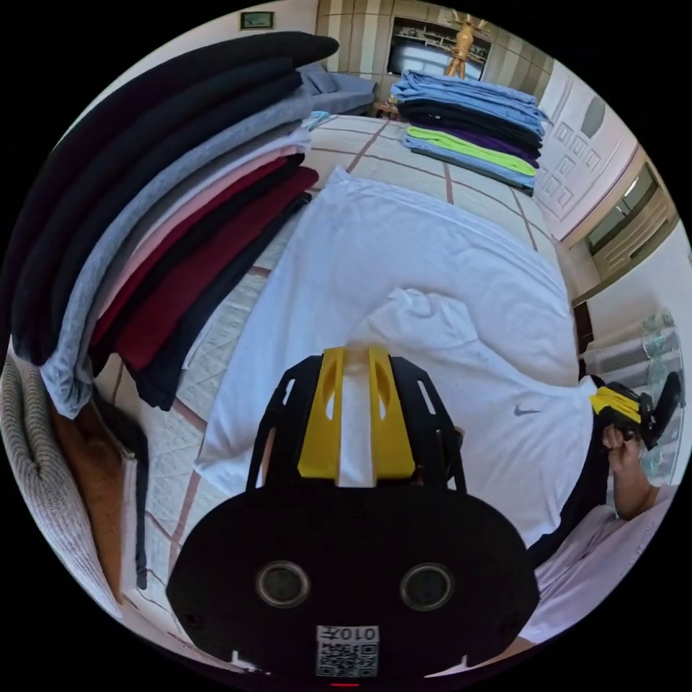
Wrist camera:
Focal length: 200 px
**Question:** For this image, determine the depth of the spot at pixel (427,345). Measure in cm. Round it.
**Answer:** Approx. 23 cm.

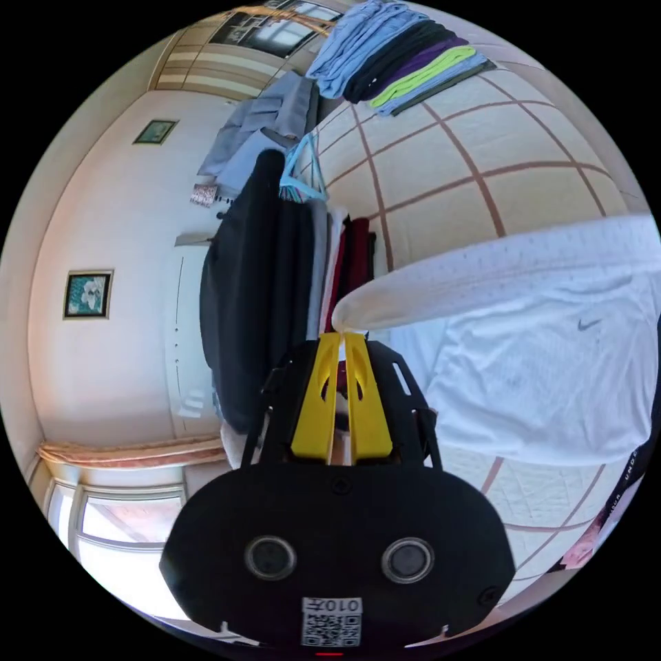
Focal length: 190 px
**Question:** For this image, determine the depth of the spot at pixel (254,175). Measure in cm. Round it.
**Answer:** Approx. 21 cm.

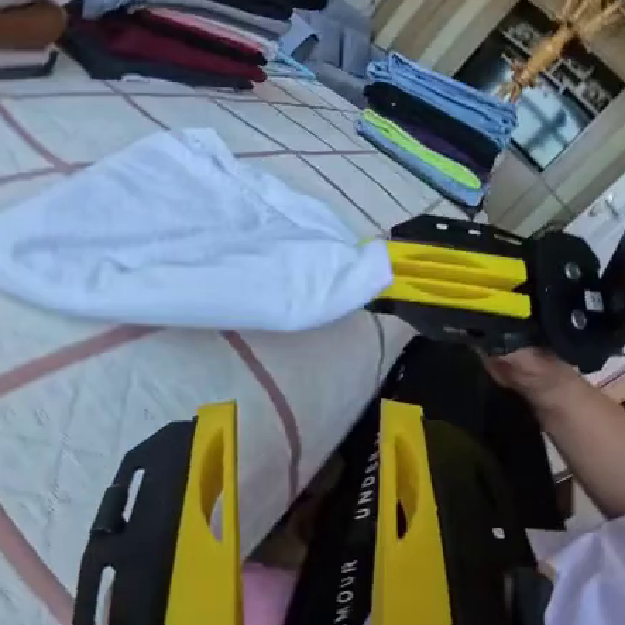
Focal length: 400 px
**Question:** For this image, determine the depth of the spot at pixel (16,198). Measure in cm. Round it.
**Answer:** Approx. 32 cm.

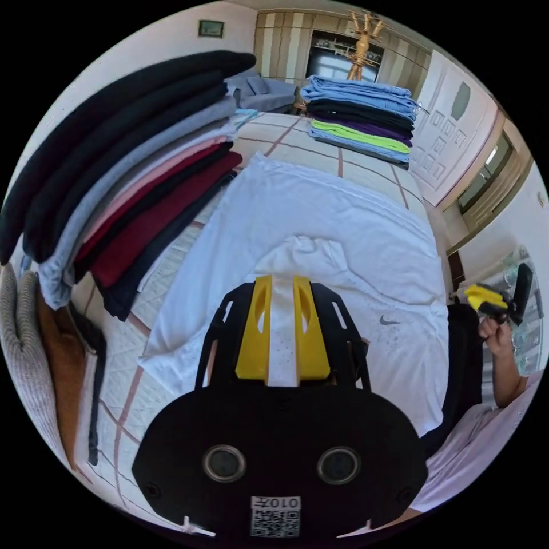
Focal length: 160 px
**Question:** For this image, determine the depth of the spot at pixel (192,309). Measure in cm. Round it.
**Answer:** Approx. 24 cm.

